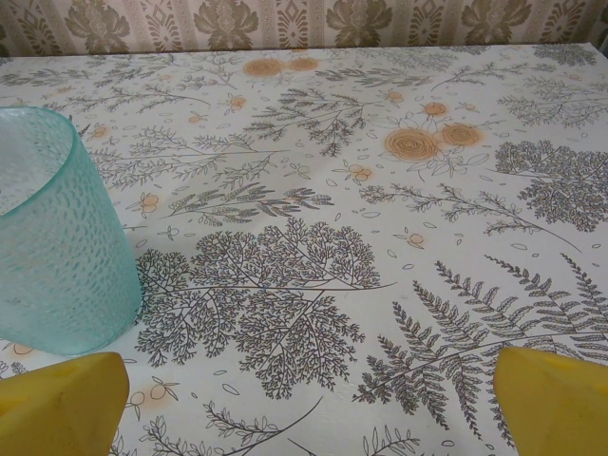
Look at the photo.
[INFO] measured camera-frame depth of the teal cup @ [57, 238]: 12.4 cm
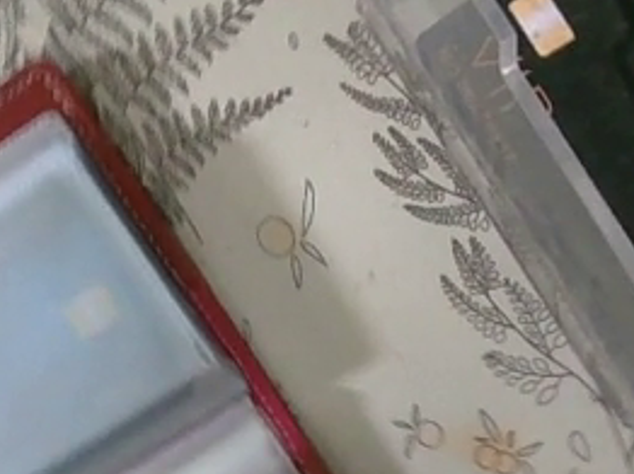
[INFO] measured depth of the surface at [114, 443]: 20.0 cm
